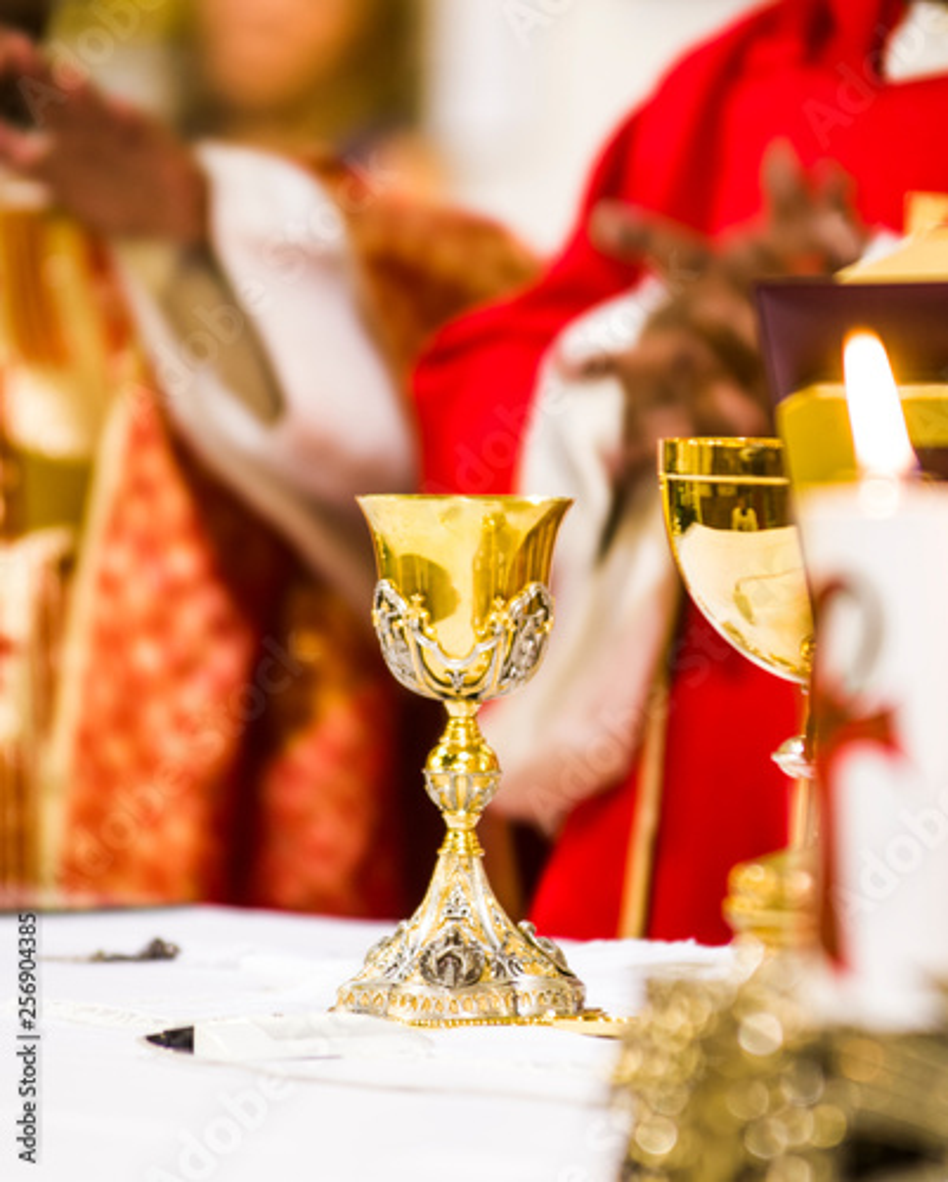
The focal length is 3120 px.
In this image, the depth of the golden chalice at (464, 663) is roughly 1.34 metres.
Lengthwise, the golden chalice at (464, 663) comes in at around 0.23 metres.
